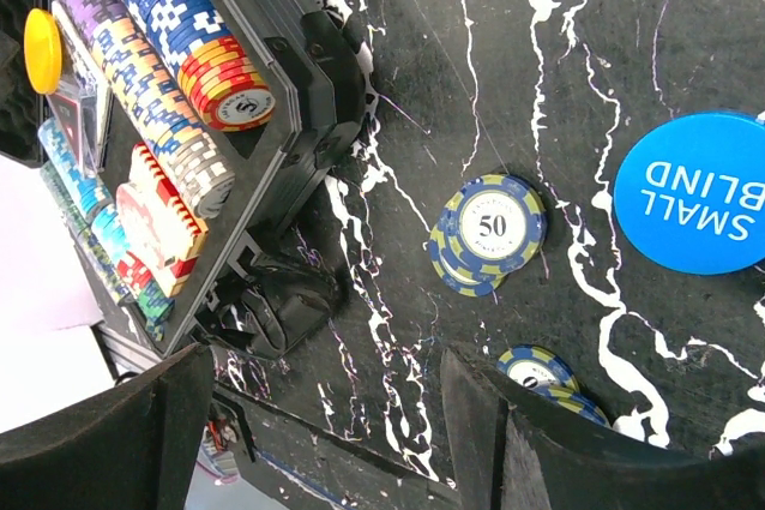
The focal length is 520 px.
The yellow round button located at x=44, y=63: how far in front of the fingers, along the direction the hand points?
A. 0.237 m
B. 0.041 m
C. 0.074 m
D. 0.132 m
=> A
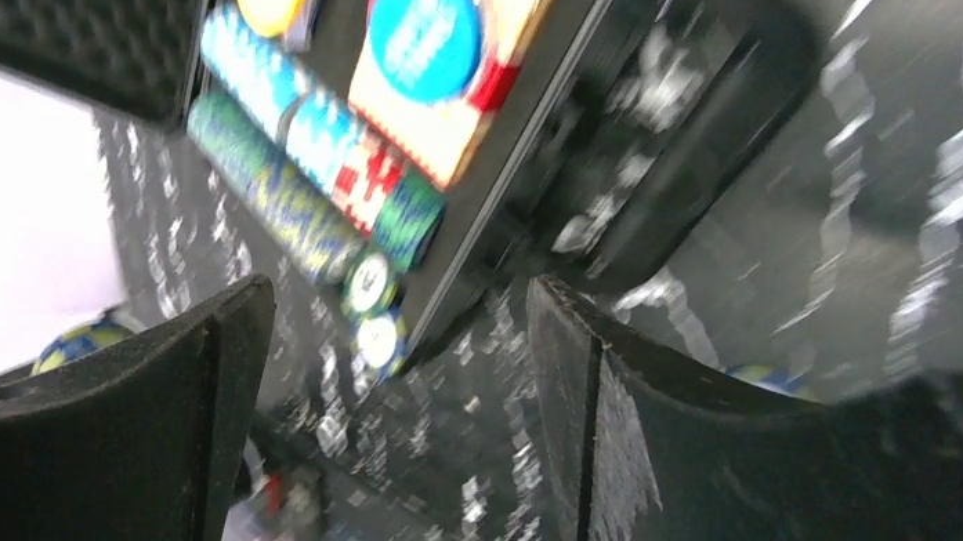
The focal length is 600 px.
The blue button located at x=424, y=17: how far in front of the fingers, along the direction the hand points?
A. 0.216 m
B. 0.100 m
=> B
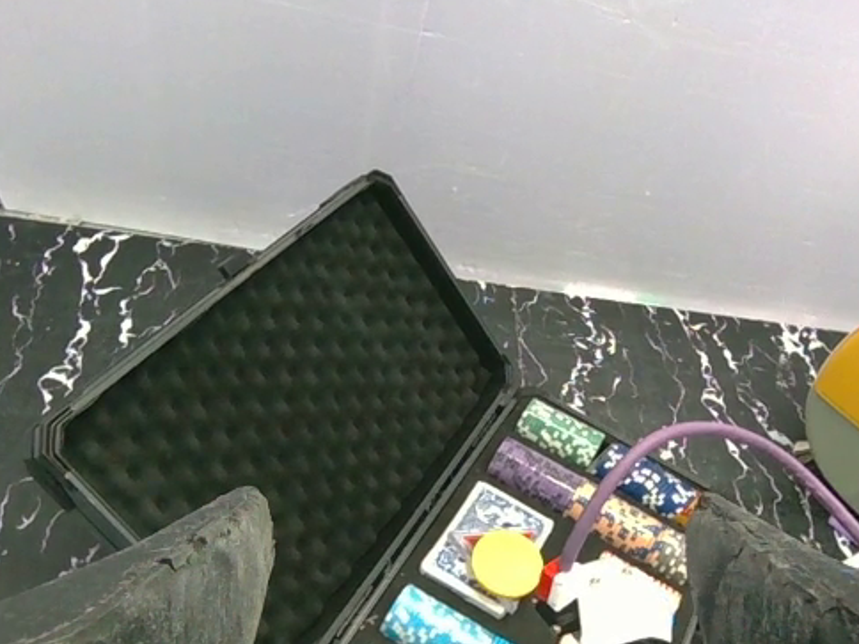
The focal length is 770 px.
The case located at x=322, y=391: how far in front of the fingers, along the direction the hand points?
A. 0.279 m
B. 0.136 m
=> A
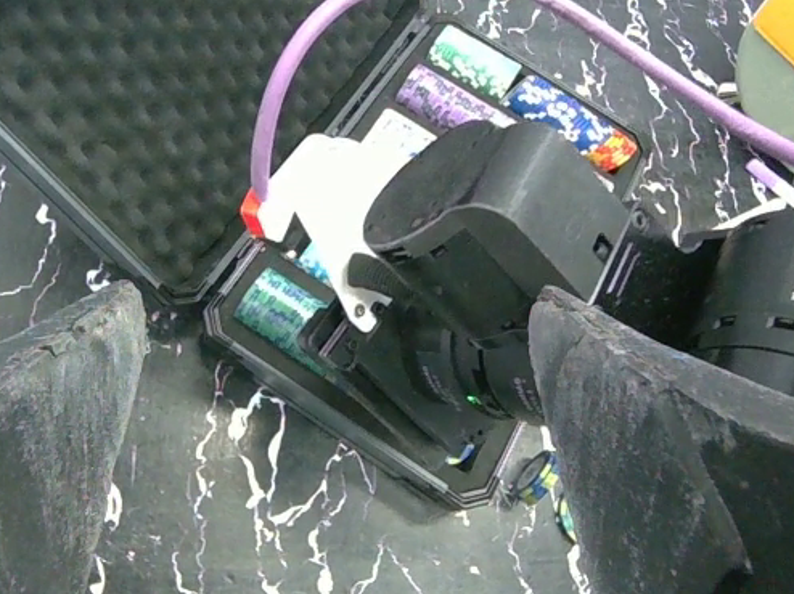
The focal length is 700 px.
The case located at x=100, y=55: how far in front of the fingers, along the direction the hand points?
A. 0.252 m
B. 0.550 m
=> A
